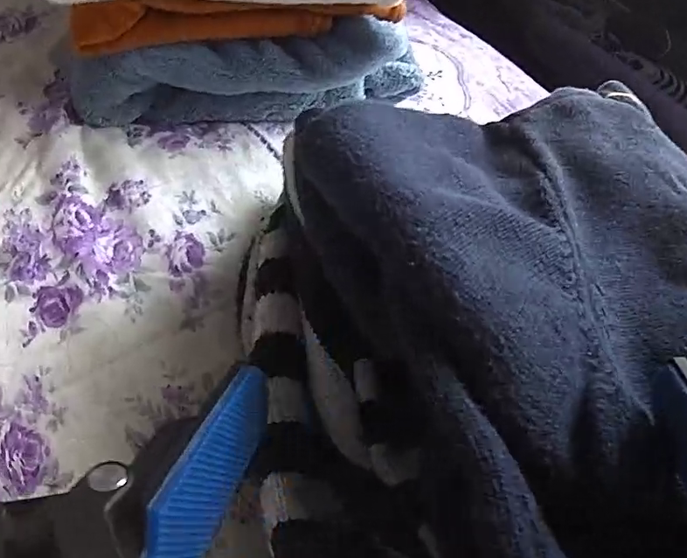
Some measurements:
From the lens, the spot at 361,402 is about 0.137 m away.
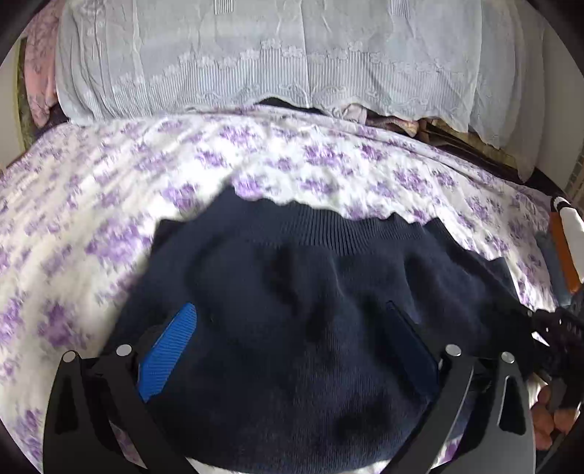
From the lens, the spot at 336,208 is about 0.261 m away.
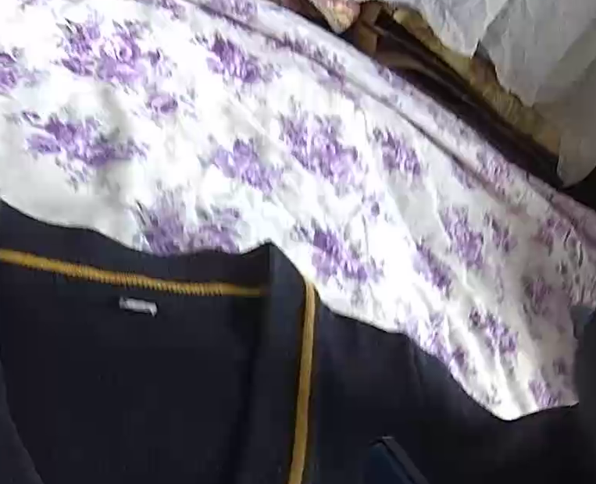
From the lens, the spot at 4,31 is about 0.235 m away.
